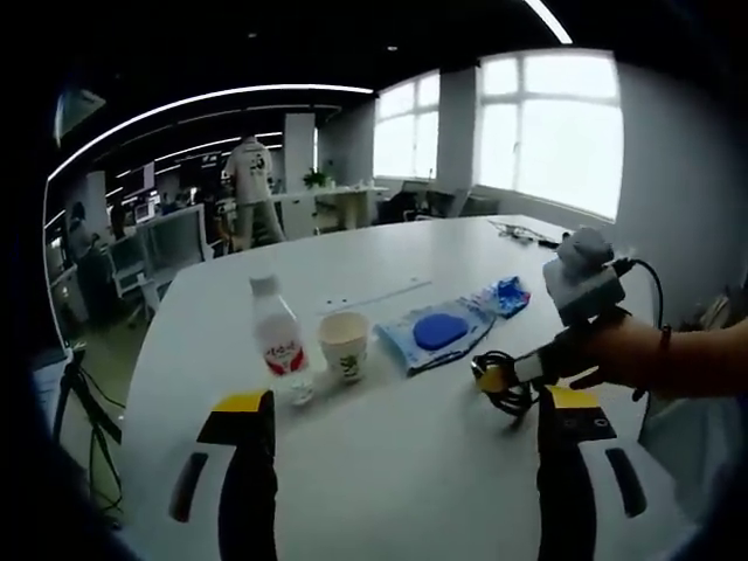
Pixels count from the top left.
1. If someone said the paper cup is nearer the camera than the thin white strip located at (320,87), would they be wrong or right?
right
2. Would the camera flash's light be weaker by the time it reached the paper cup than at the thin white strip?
no
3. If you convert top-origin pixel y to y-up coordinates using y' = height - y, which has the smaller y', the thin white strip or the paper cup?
the paper cup
